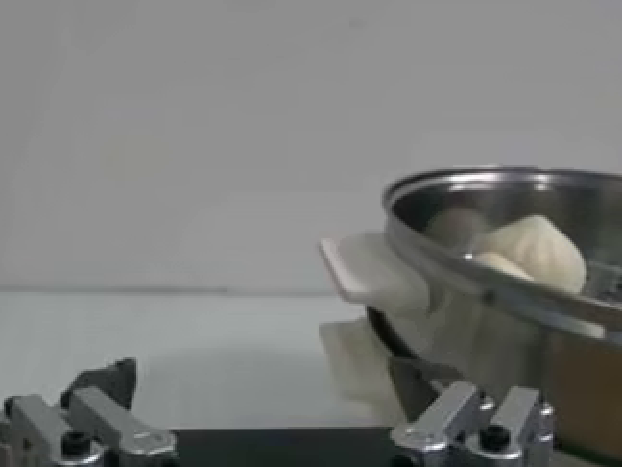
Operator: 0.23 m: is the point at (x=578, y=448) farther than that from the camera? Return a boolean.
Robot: True
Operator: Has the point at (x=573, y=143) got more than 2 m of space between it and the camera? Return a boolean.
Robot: False
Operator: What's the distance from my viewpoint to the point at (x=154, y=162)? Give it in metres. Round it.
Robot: Approximately 0.71 m.
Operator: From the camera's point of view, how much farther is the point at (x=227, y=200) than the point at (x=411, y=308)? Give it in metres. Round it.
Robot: Approximately 0.40 m.
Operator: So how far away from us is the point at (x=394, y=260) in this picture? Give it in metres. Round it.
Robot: Approximately 0.36 m.
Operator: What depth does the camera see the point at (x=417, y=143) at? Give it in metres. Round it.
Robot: Approximately 0.76 m.
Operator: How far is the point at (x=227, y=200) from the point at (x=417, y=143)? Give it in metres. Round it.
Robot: Approximately 0.23 m.
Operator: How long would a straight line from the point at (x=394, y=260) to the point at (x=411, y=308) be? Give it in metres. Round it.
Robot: Approximately 0.04 m.
